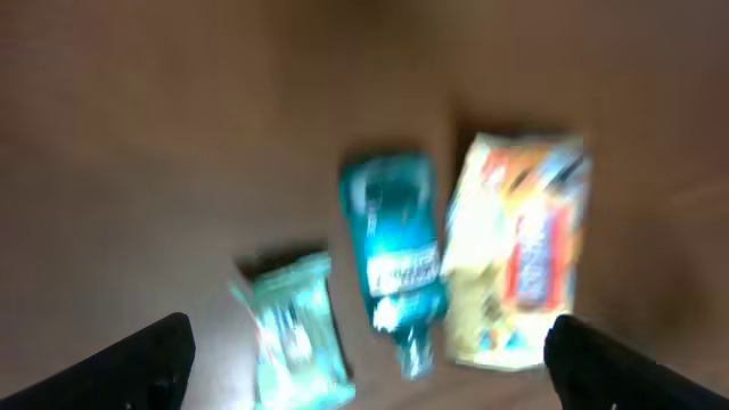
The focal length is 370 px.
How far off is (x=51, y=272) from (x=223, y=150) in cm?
13.6

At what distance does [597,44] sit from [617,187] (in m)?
0.122

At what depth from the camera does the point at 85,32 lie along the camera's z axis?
21.6cm

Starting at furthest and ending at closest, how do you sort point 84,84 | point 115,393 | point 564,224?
point 564,224 → point 84,84 → point 115,393

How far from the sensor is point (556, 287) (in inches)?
10.87

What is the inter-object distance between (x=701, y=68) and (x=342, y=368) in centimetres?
39.7

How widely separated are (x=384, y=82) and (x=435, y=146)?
0.198 feet

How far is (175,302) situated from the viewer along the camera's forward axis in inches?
10.23

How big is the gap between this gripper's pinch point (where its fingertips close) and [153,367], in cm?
4.8

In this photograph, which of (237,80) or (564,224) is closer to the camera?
(237,80)

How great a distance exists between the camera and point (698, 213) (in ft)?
1.154

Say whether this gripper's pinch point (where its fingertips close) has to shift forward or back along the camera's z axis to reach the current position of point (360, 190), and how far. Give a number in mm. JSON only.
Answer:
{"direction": "forward", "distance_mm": 150}

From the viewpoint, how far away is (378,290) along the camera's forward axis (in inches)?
9.89

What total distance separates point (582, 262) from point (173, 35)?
1.201 ft

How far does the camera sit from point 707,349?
39.2 cm

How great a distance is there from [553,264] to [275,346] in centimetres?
21.1

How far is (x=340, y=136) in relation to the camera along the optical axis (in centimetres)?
26.1

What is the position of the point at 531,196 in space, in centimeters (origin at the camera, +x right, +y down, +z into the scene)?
(11.7, -0.6, 26.3)

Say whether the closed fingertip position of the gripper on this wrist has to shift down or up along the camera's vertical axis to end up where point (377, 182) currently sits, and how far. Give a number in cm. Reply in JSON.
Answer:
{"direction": "up", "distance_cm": 4.8}

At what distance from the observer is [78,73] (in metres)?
0.219

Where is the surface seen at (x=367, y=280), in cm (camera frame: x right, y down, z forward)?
(0.0, 5.1, 25.3)

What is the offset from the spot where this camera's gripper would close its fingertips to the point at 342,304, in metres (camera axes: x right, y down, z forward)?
(-0.018, 0.044, 0.193)

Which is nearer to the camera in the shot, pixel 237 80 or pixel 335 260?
pixel 237 80

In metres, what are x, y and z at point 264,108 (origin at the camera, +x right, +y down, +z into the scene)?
(-0.068, -0.064, 0.246)

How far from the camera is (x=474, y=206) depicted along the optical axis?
27.6 centimetres

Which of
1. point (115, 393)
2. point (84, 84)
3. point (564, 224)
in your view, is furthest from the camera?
point (564, 224)

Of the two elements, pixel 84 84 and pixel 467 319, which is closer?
pixel 84 84
